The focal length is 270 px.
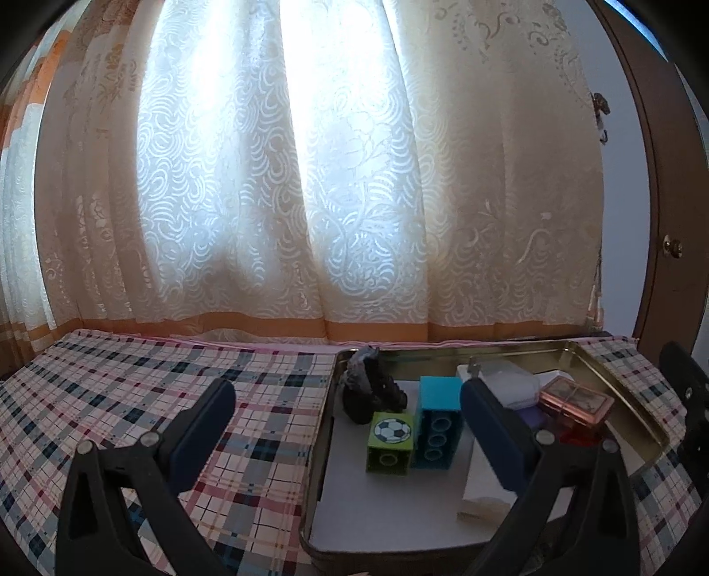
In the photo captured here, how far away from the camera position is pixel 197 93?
0.278m

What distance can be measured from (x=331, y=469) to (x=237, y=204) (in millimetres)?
333

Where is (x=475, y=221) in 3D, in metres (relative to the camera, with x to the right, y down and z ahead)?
(0.166, -0.105, 0.311)

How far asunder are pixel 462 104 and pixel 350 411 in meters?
0.380

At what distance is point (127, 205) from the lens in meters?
0.305

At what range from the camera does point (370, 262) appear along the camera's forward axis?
13.23 inches

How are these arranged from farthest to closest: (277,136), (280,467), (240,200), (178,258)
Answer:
(178,258) → (240,200) → (277,136) → (280,467)

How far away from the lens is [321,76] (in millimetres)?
249

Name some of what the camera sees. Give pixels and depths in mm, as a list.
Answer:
- plaid cloth (132, 390): 257 mm

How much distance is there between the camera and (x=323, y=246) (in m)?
0.346

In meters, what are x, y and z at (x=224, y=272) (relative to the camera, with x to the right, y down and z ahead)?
(-0.192, -0.048, 0.394)

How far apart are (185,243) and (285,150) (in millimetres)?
210

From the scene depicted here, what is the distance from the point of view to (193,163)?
0.328 m

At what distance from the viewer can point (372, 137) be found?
0.272 m

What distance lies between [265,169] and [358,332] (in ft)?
0.828

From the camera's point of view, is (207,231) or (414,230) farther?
(207,231)

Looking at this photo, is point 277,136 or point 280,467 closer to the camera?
point 280,467

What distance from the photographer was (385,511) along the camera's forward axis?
0.142 metres
